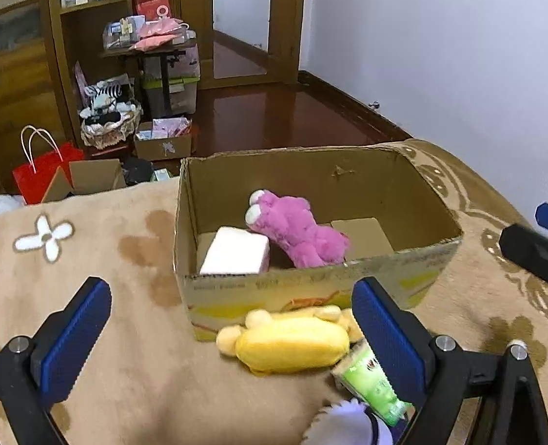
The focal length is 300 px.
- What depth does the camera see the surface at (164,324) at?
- I'd estimate 26.9 cm.
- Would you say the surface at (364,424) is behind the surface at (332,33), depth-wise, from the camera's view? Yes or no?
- no
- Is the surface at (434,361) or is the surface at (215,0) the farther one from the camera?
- The surface at (215,0) is deeper.
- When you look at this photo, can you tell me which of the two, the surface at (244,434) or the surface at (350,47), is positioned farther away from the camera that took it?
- The surface at (350,47), I'd say.
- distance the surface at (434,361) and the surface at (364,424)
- About 16.5 cm.
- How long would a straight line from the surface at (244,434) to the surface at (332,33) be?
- 206.4 cm
